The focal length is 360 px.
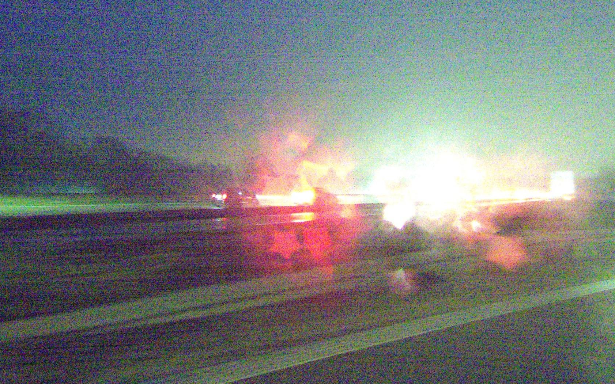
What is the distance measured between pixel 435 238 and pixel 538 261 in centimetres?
396

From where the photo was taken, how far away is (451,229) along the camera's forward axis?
1342 cm

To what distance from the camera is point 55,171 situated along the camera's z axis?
157 ft

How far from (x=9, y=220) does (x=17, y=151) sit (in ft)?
175

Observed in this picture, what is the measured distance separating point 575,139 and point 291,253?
92622 millimetres

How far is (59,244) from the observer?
27.2 feet

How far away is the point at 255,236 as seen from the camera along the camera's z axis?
1067cm

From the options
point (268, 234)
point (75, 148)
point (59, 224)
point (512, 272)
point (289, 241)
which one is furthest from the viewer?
point (75, 148)

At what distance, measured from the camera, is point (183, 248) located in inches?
330

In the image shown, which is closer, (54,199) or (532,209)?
(54,199)

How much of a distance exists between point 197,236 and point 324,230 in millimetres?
4289

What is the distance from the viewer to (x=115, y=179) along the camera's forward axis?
183 feet

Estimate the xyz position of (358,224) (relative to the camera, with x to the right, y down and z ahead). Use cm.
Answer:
(209, 128, 1469)

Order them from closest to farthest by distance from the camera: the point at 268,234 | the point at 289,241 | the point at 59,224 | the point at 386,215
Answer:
the point at 59,224 < the point at 289,241 < the point at 268,234 < the point at 386,215

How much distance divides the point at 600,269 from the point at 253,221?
976 cm

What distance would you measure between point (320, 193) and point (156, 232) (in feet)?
62.8

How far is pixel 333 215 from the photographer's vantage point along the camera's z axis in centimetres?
1843

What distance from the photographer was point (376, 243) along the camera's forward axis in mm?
10019

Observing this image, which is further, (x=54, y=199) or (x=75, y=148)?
(x=75, y=148)

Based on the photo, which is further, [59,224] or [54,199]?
[54,199]

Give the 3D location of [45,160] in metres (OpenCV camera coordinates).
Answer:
(-33.68, -3.88, 47.02)

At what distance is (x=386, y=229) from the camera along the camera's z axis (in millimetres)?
13625

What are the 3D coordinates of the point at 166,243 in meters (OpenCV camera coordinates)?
(-3.58, 1.25, 9.26)
